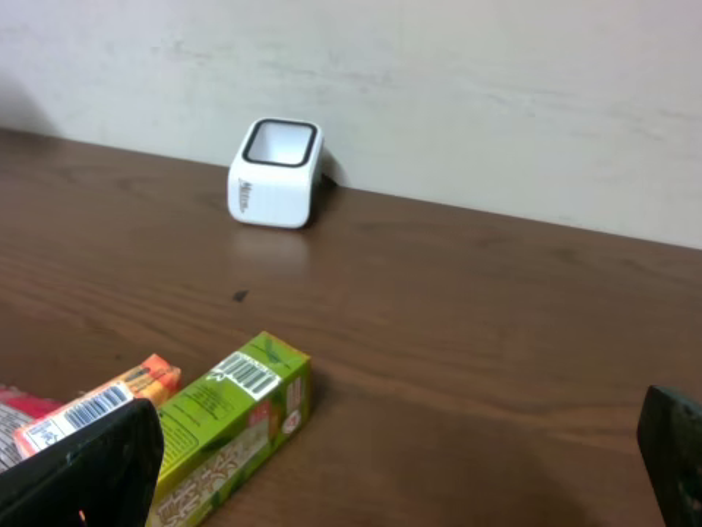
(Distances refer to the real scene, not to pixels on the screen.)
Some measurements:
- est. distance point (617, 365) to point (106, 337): 38.5cm.
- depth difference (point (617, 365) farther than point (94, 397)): 11.2cm.
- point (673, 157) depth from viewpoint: 48.0cm.
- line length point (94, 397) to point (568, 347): 32.4cm.
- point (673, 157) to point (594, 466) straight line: 37.1cm.
